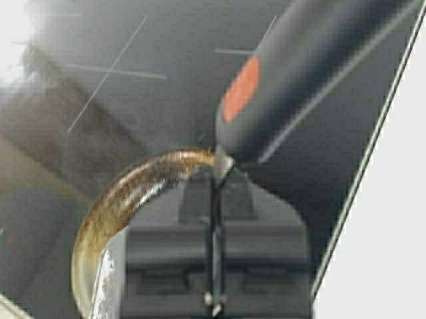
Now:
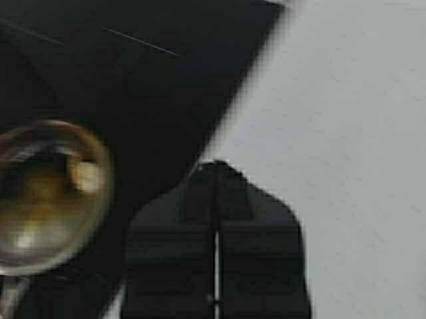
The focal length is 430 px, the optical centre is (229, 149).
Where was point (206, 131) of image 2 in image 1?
[371, 128]
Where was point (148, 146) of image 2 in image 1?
[297, 160]
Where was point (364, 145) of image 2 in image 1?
out of view
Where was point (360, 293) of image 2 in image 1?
out of view
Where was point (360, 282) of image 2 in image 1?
out of view
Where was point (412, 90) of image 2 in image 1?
out of view
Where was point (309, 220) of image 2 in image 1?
out of view
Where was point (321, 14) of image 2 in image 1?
out of view
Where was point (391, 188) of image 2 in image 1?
out of view
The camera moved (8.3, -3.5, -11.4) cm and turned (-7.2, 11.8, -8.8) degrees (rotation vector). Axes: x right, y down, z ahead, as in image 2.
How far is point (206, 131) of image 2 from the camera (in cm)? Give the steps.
In image 1: (371, 128)
Lens distortion: small
With the camera's turn undone = (371, 128) rotated by (7.2, -11.8, 8.8) degrees = (285, 90)
Parallax in x = 285 - 206 = 79 px
Pixels from centre = 285 - 229 = 56 px
Depth = (focal length · move right - pixels from centre · move ahead) / parallax = (430 · 8.3 - 56 · (-11.4)) / 79 = (3569 - (-638.4)) / 79 = 4207.4 / 79 = 53.3 cm
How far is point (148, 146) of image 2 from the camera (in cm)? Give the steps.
In image 1: (297, 160)
Lens distortion: small
With the camera's turn undone = (297, 160) rotated by (7.2, -11.8, 8.8) degrees = (210, 109)
Parallax in x = 210 - 148 = 62 px
Pixels from centre = 210 - 229 = -19 px
Depth = (focal length · move right - pixels from centre · move ahead) / parallax = (430 · 8.3 - (-19) · (-11.4)) / 62 = (3569 - 216.6) / 62 = 3352.4 / 62 = 54.1 cm
